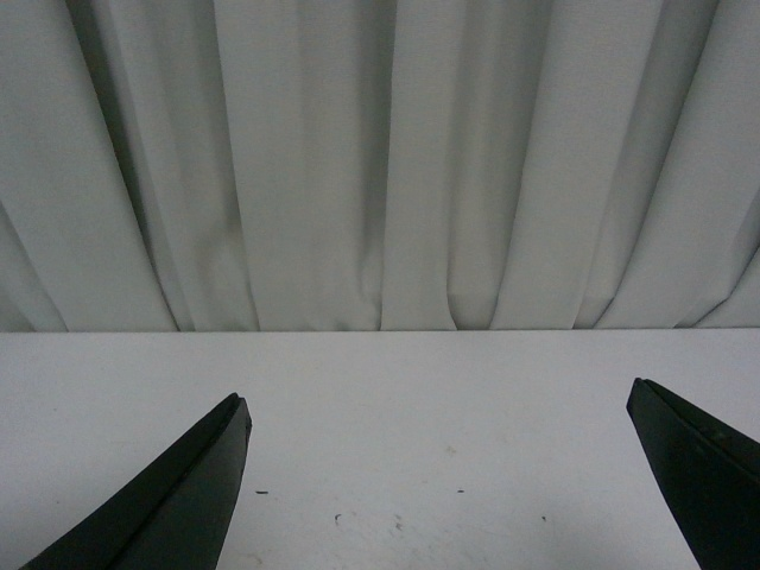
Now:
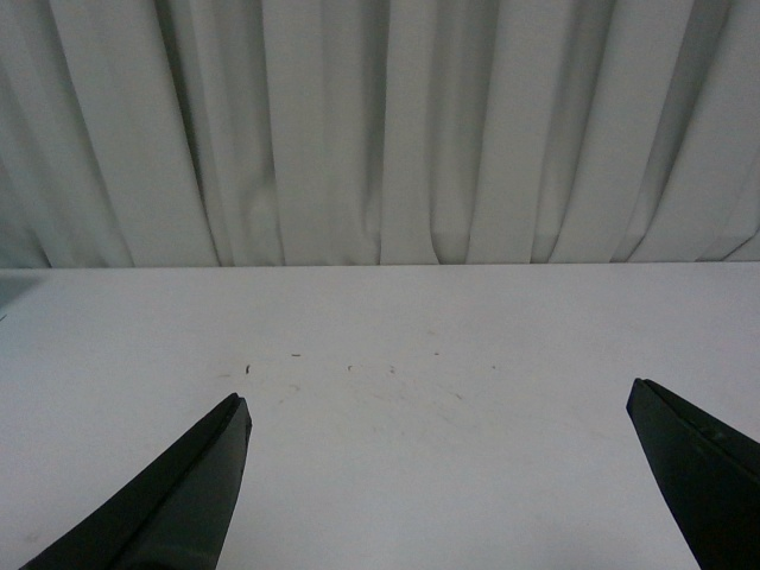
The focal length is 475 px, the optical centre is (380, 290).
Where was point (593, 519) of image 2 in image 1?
[596, 521]
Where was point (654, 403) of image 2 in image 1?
on the gripper
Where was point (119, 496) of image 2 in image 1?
on the gripper
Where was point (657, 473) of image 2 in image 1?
on the gripper
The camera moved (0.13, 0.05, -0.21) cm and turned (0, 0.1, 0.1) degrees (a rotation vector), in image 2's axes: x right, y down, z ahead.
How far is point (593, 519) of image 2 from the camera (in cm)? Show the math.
Same point in image 1: (596, 521)
Lens distortion: small
Corrected for the turn = (596, 521) rotated by (0, -0.1, -0.1) degrees = (595, 520)
Parallax in x = 595 - 593 = 2 px, too small to triangulate
Depth by eye ≈ 34.1 cm
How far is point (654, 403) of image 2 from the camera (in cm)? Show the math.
Same point in image 1: it moves with the camera, so can't triangulate
Depth by eye ≈ 9.3 cm
